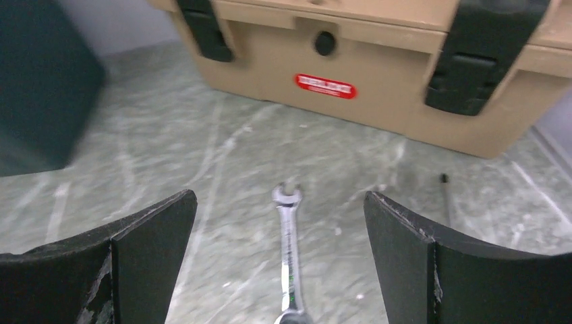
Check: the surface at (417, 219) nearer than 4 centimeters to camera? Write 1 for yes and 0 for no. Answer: 0
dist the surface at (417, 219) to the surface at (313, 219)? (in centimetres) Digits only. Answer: 23.2
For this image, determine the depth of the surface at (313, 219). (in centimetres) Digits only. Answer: 32.7
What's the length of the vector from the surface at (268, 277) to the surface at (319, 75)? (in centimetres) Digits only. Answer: 22.7
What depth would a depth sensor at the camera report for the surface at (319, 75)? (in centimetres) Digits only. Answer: 33.3
